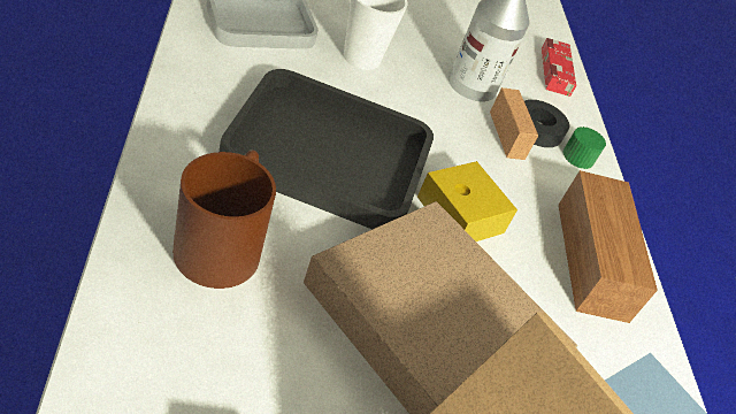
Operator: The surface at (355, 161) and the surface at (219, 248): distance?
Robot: 227 millimeters
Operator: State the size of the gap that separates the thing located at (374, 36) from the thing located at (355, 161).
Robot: 79 millimeters
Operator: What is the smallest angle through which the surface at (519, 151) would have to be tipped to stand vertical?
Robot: 0°
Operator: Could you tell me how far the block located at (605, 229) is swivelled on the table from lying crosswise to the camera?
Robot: 86°
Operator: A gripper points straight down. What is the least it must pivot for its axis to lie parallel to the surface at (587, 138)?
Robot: 89°
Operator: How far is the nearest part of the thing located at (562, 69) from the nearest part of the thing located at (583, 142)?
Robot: 102 millimeters
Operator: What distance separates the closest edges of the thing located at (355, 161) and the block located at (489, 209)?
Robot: 4 millimeters
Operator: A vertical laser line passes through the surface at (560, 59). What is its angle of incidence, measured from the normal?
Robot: 0°
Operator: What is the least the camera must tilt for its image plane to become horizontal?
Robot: 46°
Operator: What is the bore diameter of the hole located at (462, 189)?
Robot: 16 millimeters
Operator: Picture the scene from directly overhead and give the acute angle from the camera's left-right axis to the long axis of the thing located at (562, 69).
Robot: 84°
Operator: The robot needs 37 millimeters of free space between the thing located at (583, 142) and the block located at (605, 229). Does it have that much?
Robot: yes
